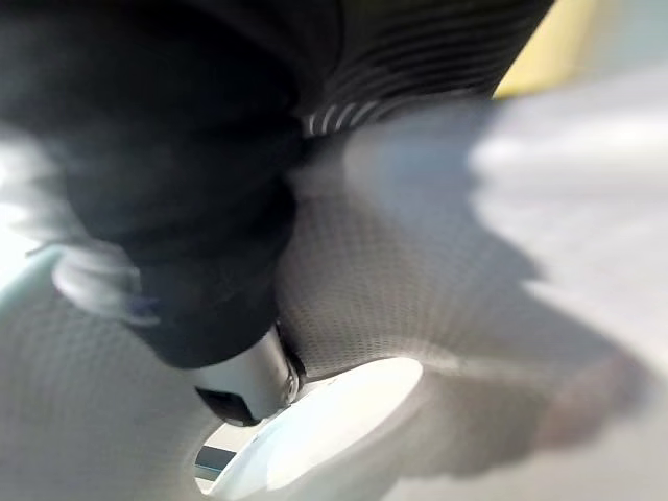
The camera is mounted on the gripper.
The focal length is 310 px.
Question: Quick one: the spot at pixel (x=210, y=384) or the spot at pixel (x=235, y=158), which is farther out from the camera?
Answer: The spot at pixel (x=210, y=384)

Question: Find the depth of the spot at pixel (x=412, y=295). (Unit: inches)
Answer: 3 inches

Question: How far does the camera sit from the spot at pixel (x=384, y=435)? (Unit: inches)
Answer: 4 inches

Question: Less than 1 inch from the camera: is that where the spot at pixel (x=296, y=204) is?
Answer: No

